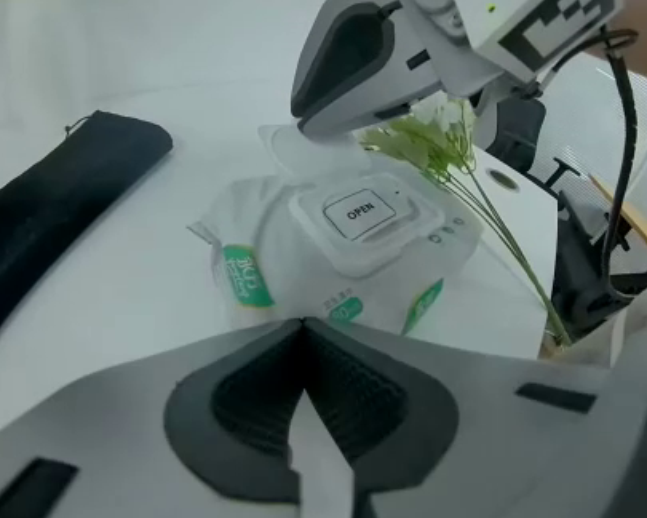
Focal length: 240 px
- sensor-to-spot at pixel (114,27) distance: 18.2 centimetres
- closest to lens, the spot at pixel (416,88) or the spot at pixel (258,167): the spot at pixel (416,88)
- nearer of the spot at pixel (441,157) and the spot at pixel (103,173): the spot at pixel (103,173)
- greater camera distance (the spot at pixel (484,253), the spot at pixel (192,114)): the spot at pixel (192,114)
